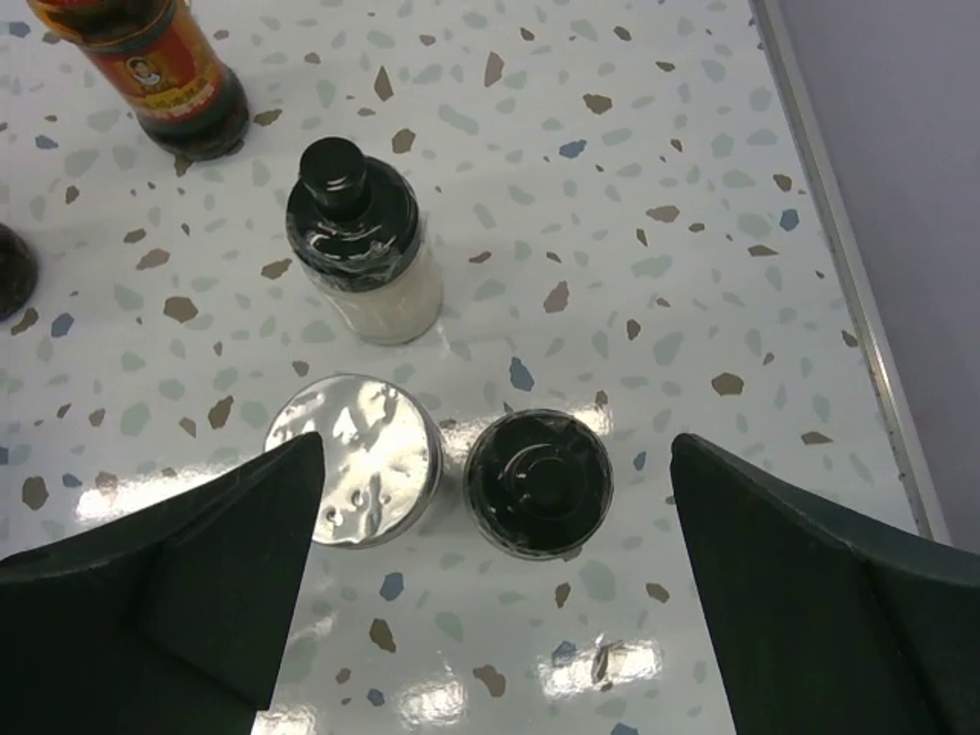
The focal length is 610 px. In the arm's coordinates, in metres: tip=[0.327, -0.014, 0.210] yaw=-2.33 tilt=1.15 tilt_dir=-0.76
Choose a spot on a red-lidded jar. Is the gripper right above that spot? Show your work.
Red-lidded jar: at (147, 45)
Going straight down, the gripper lands at: (499, 482)
Error right in the picture ≈ -0.176 m
Error up in the picture ≈ 0.215 m
Picture right, in the arm's axes = (cos(yaw), sin(yaw)) = (cos(-2.33), sin(-2.33)) = (-0.688, -0.725)
Picture up, in the arm's axes = (-sin(yaw), cos(yaw)) = (0.725, -0.688)
Move = error right * picture right + error up * picture up = -0.176 * (-0.688, -0.725) + 0.215 * (0.725, -0.688) = (0.277, -0.020) m
New position = tip + move = (0.327, -0.014) + (0.277, -0.020) = (0.604, -0.034) m
Distance to move = sqrt(0.277^2 + (-0.020)^2) = 0.278 m
Lined up (within 0.02 m)? 0.278 >= 0.02, so no
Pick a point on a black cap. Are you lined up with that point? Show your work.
Black cap: at (539, 473)
Going straight down, the gripper lands at: (499, 482)
Error right in the picture ≈ 0.013 m
Error up in the picture ≈ 0.000 m
Picture right, in the arm's axes = (cos(yaw), sin(yaw)) = (cos(-2.33), sin(-2.33)) = (-0.688, -0.725)
Picture up, in the arm's axes = (-sin(yaw), cos(yaw)) = (0.725, -0.688)
Move = error right * picture right + error up * picture up = 0.013 * (-0.688, -0.725) + 0.000 * (0.725, -0.688) = (-0.009, -0.009) m
New position = tip + move = (0.327, -0.014) + (-0.009, -0.009) = (0.318, -0.023) m
Distance to move = sqrt((-0.009)^2 + (-0.009)^2) = 0.013 m
Lined up (within 0.02 m)? 0.013 < 0.02, so yes
